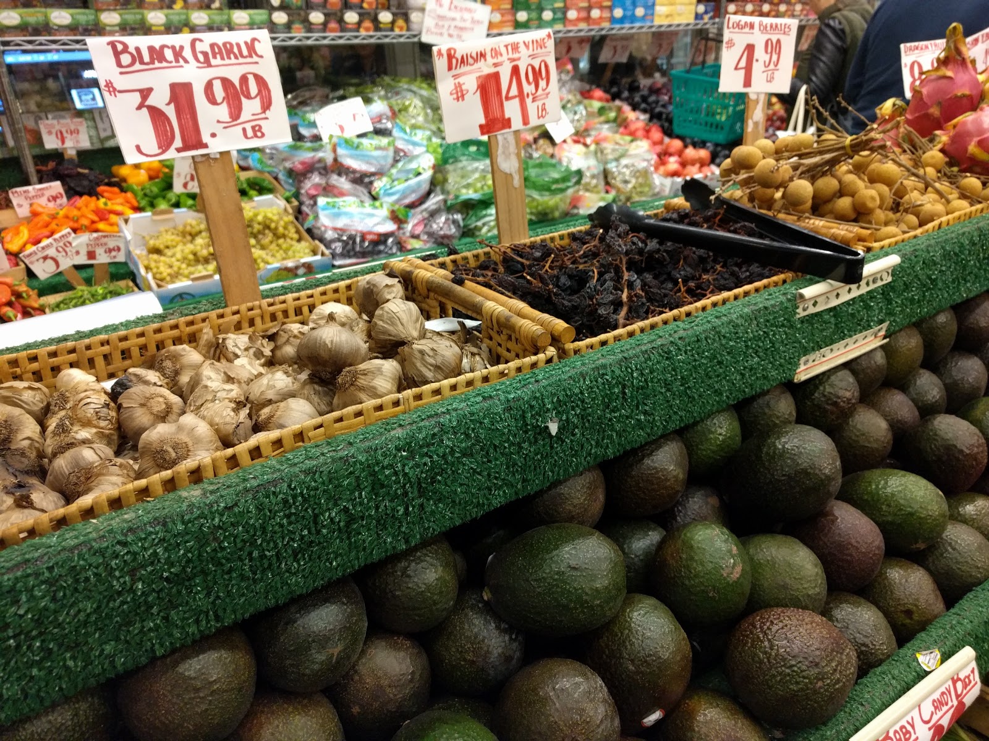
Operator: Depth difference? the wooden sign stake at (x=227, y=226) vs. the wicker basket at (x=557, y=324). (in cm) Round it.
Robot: 11cm
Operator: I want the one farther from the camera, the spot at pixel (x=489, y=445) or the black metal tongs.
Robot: the black metal tongs
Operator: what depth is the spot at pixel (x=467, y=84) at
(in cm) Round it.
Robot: 95cm
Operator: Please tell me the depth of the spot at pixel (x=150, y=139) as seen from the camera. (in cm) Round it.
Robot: 79cm
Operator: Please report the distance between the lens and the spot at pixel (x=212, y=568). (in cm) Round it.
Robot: 58cm
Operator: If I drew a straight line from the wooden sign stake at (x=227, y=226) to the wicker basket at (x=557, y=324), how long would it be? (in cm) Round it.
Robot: 35cm
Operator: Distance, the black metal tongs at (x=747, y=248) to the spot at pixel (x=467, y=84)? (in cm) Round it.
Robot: 35cm
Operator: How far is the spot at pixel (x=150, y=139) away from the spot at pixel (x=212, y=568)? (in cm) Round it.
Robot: 42cm
